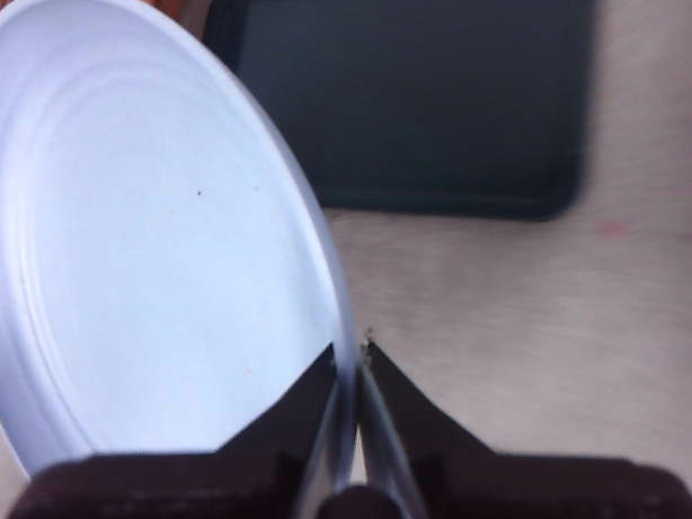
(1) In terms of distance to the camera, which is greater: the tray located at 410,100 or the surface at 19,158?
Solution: The tray located at 410,100.
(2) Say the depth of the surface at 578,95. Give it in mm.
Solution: 287 mm.
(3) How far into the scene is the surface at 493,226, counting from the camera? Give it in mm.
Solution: 296 mm.
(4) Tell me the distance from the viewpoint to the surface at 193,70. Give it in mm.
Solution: 140 mm.
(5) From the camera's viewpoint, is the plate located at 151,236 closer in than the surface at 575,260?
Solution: Yes.
